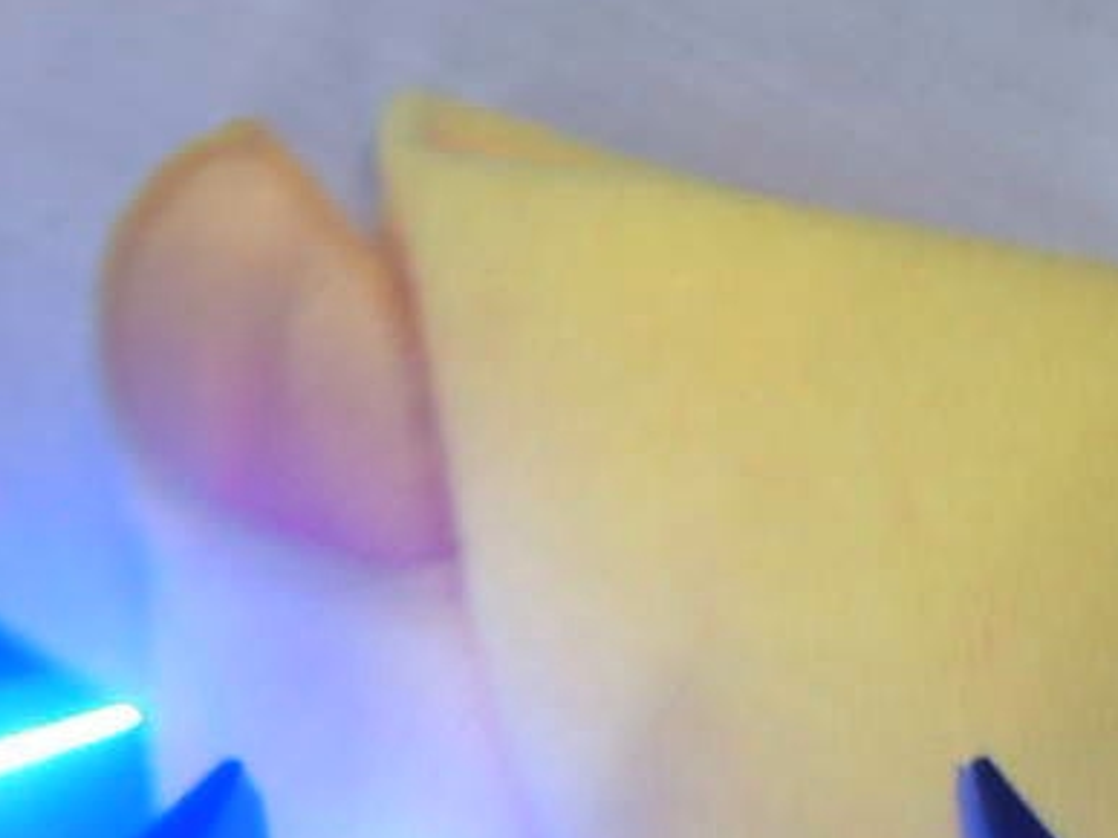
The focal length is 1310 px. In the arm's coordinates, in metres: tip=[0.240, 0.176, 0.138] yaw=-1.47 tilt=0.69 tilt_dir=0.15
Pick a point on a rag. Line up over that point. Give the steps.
Rag: pixel (891, 533)
Spot straight below the gripper: (706, 609)
Gap right in the picture ≈ 0.027 m
Gap up in the picture ≈ 0.012 m
Picture right, in the arm's axes = (cos(yaw), sin(yaw)) = (cos(-1.47), sin(-1.47)) = (0.101, -0.995)
Picture up, in the arm's axes = (-sin(yaw), cos(yaw)) = (0.995, 0.101)
Move = gap right * picture right + gap up * picture up = 0.027 * (0.101, -0.995) + 0.012 * (0.995, 0.101) = (0.015, -0.026) m
Target = tip + move = (0.240, 0.176) + (0.015, -0.026) = (0.255, 0.150) m
Length of the move = sqrt(0.015^2 + (-0.026)^2) = 0.030 m
Already lined up (within 0.02 m)? 0.030 >= 0.02, so no
